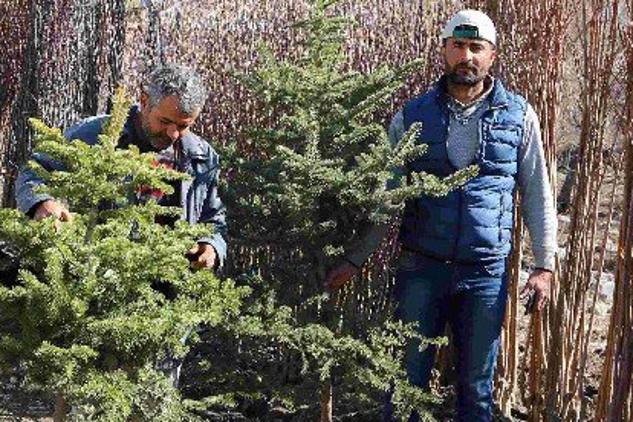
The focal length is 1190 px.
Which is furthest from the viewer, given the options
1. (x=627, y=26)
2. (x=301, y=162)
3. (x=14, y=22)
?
(x=14, y=22)

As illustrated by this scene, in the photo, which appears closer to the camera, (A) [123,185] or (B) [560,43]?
(A) [123,185]

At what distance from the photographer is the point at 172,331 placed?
3.54 metres

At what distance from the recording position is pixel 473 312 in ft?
15.2

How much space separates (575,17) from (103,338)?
352 cm

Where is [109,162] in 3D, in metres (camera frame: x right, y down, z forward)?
(-0.60, -0.14, 3.43)

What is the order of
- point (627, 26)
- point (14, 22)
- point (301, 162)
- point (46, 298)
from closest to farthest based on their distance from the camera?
point (46, 298) < point (301, 162) < point (627, 26) < point (14, 22)

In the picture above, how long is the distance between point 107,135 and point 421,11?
3.60m

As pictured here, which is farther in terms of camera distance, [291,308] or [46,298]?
[291,308]

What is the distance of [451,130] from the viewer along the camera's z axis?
4.73 meters

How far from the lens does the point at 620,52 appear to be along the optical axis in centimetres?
613

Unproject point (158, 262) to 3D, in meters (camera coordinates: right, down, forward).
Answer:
(-0.46, 0.15, 3.46)

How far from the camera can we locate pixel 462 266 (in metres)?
4.66

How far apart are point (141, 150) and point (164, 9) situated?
5.76 metres

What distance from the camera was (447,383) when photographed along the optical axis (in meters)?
5.88

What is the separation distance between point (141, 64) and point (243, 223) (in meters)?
4.62

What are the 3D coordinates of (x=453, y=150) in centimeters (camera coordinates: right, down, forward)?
(53, -24, 471)

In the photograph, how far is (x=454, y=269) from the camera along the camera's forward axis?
4.66m

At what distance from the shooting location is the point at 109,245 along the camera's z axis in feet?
11.0

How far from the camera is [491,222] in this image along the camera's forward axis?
4.65m

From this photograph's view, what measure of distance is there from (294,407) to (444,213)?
986mm

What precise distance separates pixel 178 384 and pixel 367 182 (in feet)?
3.58

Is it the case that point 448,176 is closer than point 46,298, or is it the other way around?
point 46,298
